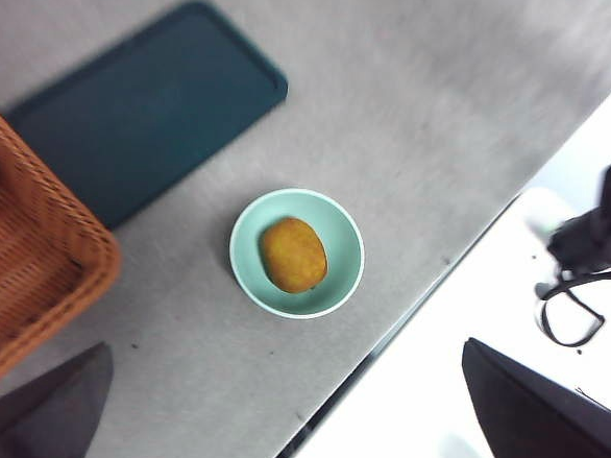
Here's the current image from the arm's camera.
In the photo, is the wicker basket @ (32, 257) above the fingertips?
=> Yes.
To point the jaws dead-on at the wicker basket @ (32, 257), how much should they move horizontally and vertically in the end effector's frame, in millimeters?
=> Left 229 mm / down 92 mm.
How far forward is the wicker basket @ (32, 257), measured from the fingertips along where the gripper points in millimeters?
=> Around 286 mm.
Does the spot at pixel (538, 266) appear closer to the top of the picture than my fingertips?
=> Yes.
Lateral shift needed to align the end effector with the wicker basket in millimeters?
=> Left 229 mm.
